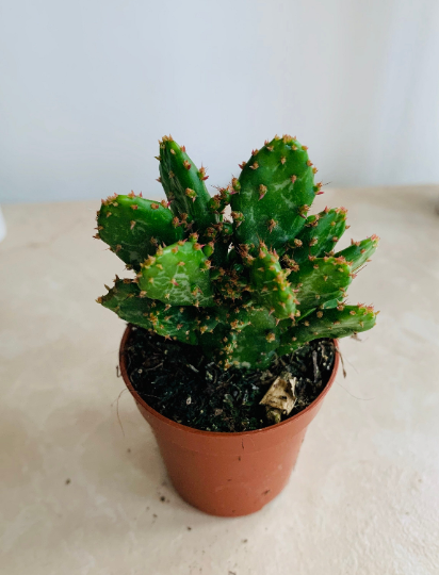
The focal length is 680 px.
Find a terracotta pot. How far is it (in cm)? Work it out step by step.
Location: (228, 456)
Edges: (158, 443), (294, 464)
Apparent span = √((294 − 158)² + (464 − 443)²) = 138 px
Physical span ≈ 3.9 cm
Depth = focal length × physical span ÷ apparent span = 680 × 3.9 ÷ 138 = 19.2 cm
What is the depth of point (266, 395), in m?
0.186
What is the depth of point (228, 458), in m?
0.185
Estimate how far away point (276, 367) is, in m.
0.196
